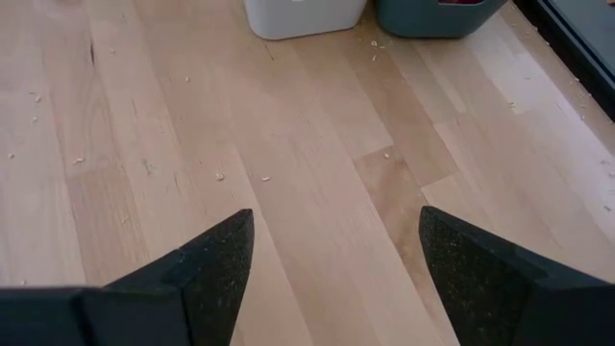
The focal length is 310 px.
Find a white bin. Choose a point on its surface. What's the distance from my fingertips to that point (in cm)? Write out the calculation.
Where the fingertips would meet: at (337, 228), depth: about 10.9 cm
White bin: at (281, 18), depth: about 30.0 cm
Forward = object depth - fingertip depth = 30.0 - 10.9 = 19.1 cm
Right of the fingertips: about -3.6 cm
Down from the fingertips: about -17.2 cm
Total distance = sqrt(forward^2 + right^2 + down^2) = sqrt(19.1^2 + (-3.6)^2 + (-17.2)^2) = 26.0 cm
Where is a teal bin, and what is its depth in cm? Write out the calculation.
Pixel: (413, 18)
Edges: (378, 18), (487, 18)
Apparent span = 487 - 378 = 109 px
Actual span: about 11.5 cm
Depth = focal length * actual span / apparent span = 310 * 11.5 / 109 = 32.7 cm
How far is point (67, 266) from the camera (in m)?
0.234
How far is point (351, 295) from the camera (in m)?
0.250
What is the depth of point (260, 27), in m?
0.318
